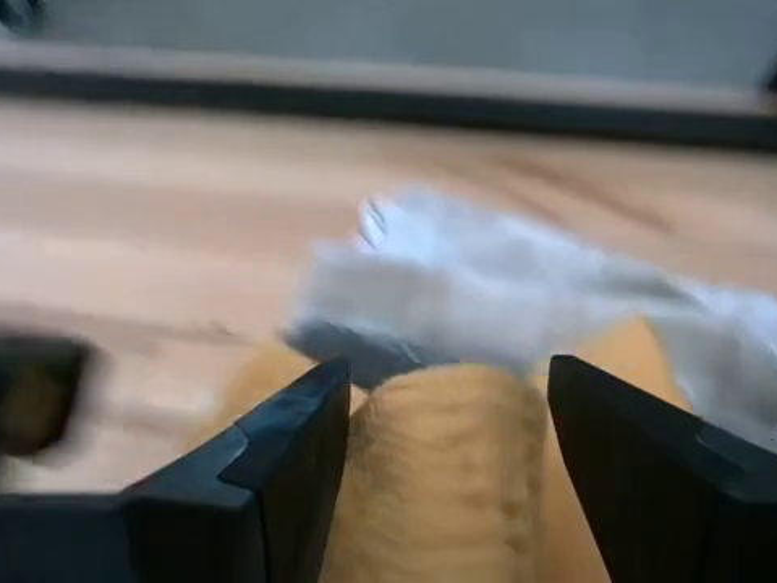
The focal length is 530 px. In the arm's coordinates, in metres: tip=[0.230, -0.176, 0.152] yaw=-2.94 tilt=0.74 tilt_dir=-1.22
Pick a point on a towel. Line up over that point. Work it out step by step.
Towel: at (447, 462)
Going straight down, the gripper lands at: (463, 406)
Error right in the image ≈ -0.005 m
Error up in the image ≈ -0.013 m
Image right, in the arm's axes = (cos(yaw), sin(yaw)) = (cos(-2.94), sin(-2.94)) = (-0.980, -0.200)
Image up, in the arm's axes = (-sin(yaw), cos(yaw)) = (0.200, -0.980)
Move = error right * image right + error up * image up = -0.005 * (-0.980, -0.200) + (-0.013) * (0.200, -0.980) = (0.002, 0.014) m
Goal = tip + move = (0.230, -0.176) + (0.002, 0.014) = (0.232, -0.162) m
Distance to move = sqrt(0.002^2 + 0.014^2) = 0.014 m
Lined up before moving (within 0.02 m)? 0.014 < 0.02, so yes
